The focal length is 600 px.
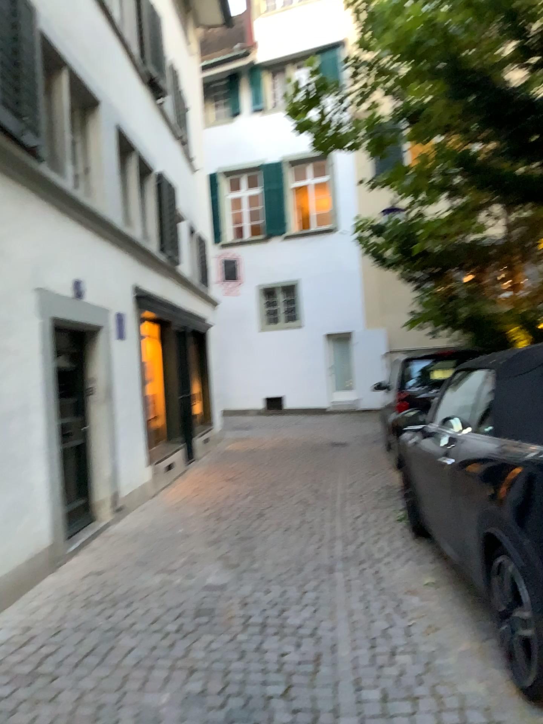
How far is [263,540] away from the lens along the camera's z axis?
496 centimetres

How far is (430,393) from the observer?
4.25 m

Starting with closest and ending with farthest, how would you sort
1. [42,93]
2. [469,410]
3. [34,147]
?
[469,410], [34,147], [42,93]

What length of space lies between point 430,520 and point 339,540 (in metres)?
0.99

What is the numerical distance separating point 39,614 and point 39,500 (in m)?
0.89

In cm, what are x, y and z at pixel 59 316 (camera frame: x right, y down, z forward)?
(-171, -30, 489)

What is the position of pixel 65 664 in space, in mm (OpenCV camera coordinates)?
(-982, 1486, 2881)

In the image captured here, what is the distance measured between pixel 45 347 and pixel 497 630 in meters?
3.51

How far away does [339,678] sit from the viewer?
8.82 ft

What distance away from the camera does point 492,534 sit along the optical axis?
8.42ft

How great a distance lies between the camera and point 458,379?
367cm

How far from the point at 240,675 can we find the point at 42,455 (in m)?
2.32

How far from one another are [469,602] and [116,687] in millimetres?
1933

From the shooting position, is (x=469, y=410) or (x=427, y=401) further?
(x=427, y=401)

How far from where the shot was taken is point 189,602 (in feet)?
12.0

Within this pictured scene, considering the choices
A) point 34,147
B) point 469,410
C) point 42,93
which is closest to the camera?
point 469,410

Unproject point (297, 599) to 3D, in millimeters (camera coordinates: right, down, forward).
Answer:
(163, 1496, 3670)

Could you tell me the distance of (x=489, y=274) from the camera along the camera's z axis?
3.81 m

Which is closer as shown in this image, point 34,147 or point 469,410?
point 469,410

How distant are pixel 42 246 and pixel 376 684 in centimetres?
370

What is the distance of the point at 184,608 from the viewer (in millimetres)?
3564

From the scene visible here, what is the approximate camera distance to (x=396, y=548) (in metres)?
4.48
